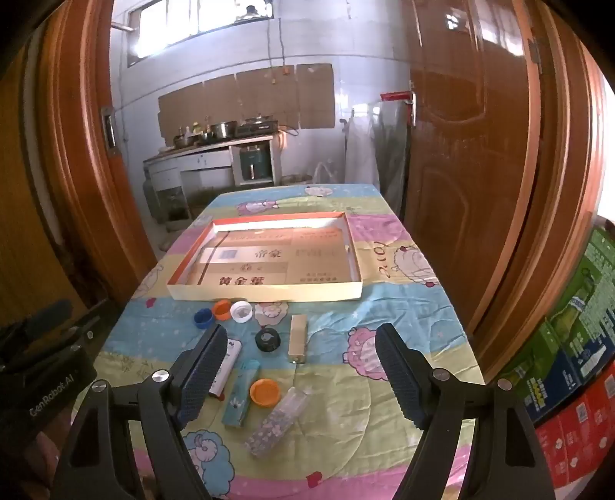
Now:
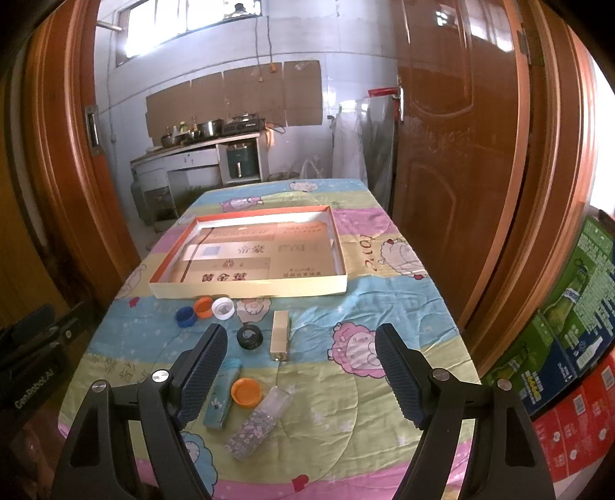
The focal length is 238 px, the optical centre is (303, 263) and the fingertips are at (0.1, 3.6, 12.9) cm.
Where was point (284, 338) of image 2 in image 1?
[302, 341]
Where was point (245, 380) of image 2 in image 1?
[264, 381]
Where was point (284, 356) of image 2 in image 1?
[301, 359]
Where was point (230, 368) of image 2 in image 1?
[249, 369]
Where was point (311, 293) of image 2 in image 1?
[327, 298]
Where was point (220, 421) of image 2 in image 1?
[239, 420]
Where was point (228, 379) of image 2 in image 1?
[247, 379]
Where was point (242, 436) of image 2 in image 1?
[261, 434]
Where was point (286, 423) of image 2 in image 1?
[303, 423]
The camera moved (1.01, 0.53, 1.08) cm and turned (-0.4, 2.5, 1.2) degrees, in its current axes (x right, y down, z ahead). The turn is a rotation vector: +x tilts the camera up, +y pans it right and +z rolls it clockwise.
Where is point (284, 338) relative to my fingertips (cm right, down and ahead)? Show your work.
Match in image 1: (302, 341)
Lens distortion: small
With the camera's turn undone = (302, 341) rotated by (0.4, -2.5, -1.2) degrees = (293, 339)
Parallax in x = 293 - 284 = 9 px, too small to triangulate
Depth ≈ 24.8 cm
Right of the camera ≈ -2.0 cm
Down from the camera ≈ 8.1 cm
Offset = (right, down, depth) - fingertips = (-2.0, 8.1, 24.8) - (0.1, 3.6, 12.9) = (-2.1, 4.5, 11.9) cm
Is that point where the fingertips would close? no
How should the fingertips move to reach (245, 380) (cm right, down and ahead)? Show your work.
Match in image 1: (264, 381)
Lens distortion: too large to triangulate
Depth ≈ 21.2 cm
Right of the camera ≈ -5.7 cm
Down from the camera ≈ 11.7 cm
Offset = (right, down, depth) - fingertips = (-5.7, 11.7, 21.2) - (0.1, 3.6, 12.9) = (-5.8, 8.1, 8.3) cm
Is that point where the fingertips would close? no
